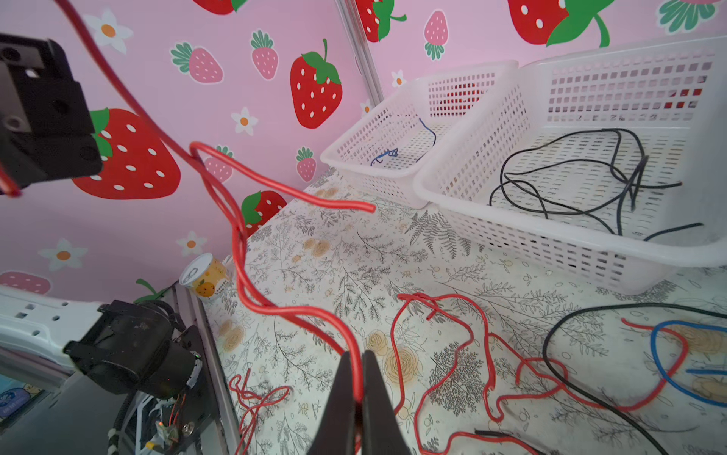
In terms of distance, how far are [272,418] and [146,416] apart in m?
0.237

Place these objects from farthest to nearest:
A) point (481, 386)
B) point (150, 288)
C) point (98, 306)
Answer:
point (150, 288) > point (98, 306) > point (481, 386)

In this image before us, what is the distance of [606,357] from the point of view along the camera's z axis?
0.733 feet

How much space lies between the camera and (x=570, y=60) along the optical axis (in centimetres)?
39.7

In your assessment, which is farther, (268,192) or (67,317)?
(268,192)

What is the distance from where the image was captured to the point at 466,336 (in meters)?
0.281

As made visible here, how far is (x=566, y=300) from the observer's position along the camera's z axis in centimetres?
26.5

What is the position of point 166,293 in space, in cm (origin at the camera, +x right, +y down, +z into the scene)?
(-46.7, 15.9, 61.6)

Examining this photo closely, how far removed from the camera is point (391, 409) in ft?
0.221

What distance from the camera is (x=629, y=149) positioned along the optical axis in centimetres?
35.6

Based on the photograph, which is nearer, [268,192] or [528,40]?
[528,40]

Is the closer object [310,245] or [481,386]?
[481,386]

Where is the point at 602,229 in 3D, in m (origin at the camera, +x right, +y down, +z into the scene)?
(0.283, 0.007, 0.295)

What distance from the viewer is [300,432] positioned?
0.282 meters

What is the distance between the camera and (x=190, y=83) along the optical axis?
552 mm

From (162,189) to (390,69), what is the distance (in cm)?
66.9

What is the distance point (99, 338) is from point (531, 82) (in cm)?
70.7

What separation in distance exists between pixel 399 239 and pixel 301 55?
554mm

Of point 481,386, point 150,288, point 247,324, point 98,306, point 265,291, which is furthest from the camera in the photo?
point 150,288

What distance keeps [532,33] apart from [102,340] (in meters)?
0.793

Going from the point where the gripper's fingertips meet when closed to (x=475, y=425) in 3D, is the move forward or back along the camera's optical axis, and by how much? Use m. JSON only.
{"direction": "forward", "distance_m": 0.132}

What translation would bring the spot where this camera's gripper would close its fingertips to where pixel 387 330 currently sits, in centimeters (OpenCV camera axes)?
(3.6, 7.6, 22.9)

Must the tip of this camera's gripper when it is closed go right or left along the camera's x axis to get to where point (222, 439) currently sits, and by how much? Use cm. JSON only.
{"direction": "left", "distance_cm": 17.1}

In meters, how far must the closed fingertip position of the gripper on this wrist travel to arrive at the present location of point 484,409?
0.208

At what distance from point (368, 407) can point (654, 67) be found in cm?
53.3

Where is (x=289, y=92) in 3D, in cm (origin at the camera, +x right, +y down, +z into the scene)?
(-18.8, -32.7, 68.4)

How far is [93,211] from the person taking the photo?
1.672ft
